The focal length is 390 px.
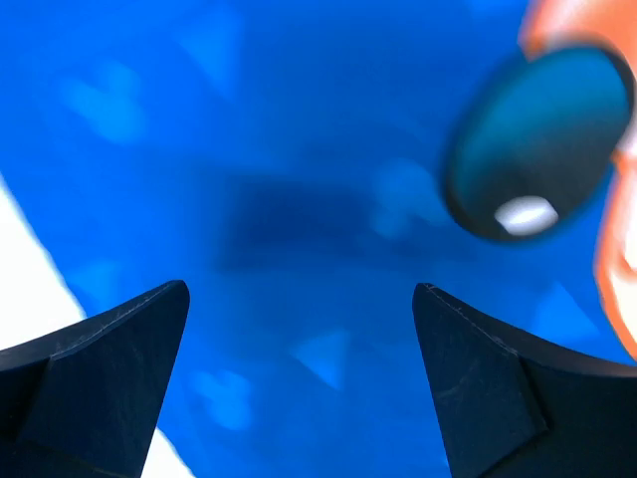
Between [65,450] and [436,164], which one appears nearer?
[65,450]

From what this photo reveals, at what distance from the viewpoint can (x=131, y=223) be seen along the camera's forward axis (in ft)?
0.623

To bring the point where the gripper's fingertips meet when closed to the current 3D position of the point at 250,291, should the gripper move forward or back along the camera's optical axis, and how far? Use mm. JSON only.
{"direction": "forward", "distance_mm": 47}

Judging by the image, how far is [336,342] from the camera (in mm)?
202

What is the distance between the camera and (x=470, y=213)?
171 mm

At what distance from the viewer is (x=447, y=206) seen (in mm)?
172

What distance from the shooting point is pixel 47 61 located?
0.548ft

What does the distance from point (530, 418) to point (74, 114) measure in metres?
0.202

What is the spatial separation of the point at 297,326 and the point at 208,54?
13.2 cm

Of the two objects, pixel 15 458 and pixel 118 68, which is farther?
pixel 118 68

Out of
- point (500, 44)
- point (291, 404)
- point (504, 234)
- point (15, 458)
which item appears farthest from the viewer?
point (291, 404)

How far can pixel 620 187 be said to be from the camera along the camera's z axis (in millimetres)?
162

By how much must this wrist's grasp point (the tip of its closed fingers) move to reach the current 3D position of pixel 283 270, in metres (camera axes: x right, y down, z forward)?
(-0.010, -0.005, 0.042)

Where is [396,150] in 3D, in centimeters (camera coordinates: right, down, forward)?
(3.5, -4.0, 16.6)

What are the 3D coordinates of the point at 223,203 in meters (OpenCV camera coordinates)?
(-0.042, -0.020, 0.182)

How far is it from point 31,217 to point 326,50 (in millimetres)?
166

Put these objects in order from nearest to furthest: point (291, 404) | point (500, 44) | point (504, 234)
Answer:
point (500, 44) < point (504, 234) < point (291, 404)

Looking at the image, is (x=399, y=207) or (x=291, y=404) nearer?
(x=399, y=207)

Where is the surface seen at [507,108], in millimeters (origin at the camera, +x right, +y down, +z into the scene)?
(77, -55, 154)

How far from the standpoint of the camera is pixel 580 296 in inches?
7.20

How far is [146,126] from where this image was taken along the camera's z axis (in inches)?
6.80

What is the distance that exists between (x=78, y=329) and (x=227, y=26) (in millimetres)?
127

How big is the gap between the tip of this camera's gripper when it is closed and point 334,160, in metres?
0.060

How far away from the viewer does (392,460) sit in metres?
0.229

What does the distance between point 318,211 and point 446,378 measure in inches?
3.67

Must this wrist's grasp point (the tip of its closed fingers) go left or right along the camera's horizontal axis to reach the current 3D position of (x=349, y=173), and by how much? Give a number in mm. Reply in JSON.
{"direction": "right", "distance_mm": 21}
